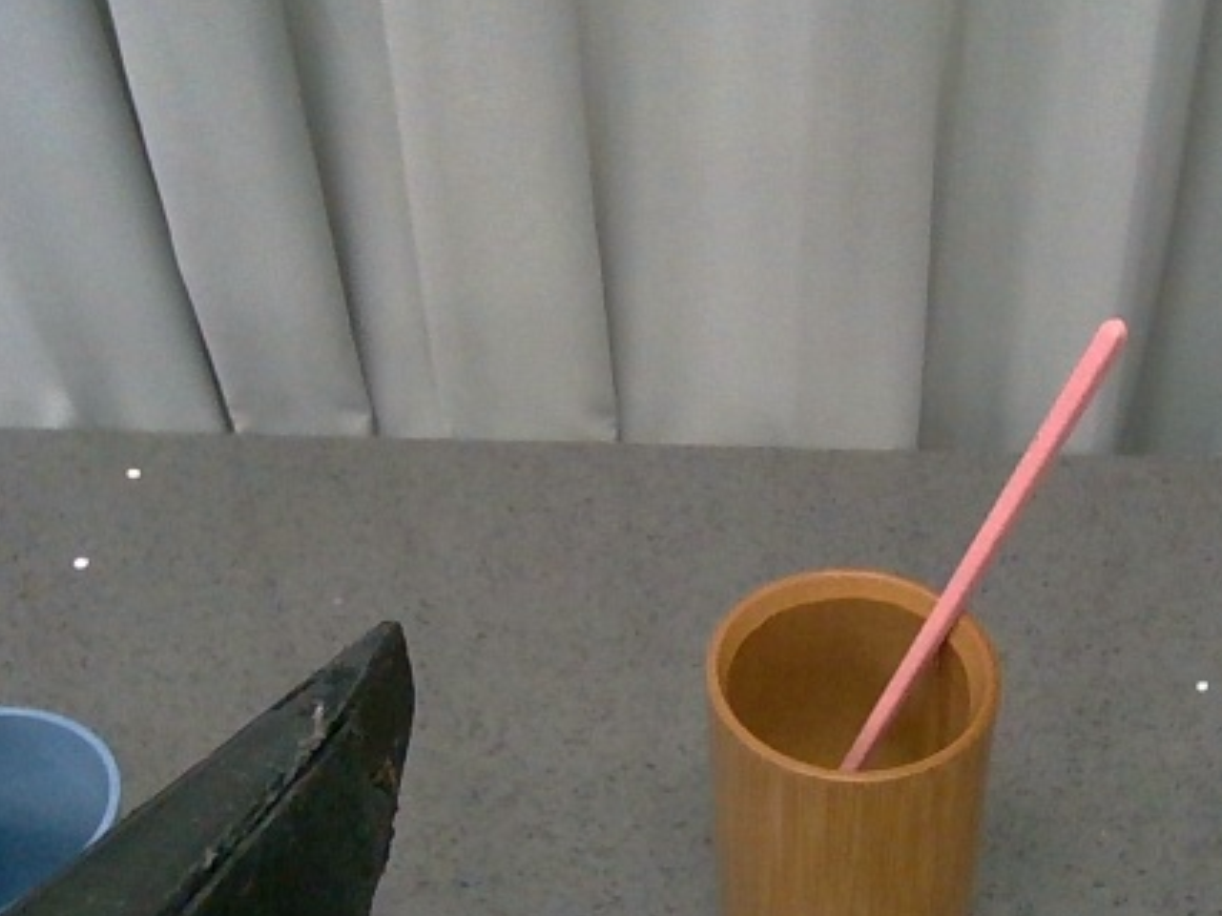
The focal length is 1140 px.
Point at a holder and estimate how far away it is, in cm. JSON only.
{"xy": [848, 871], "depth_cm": 29.9}
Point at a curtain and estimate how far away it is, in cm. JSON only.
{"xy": [708, 41], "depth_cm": 54.3}
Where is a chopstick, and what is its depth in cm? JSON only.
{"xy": [991, 539], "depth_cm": 32.2}
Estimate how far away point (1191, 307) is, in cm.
65.1
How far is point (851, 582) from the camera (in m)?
0.347
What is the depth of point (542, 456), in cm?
63.3
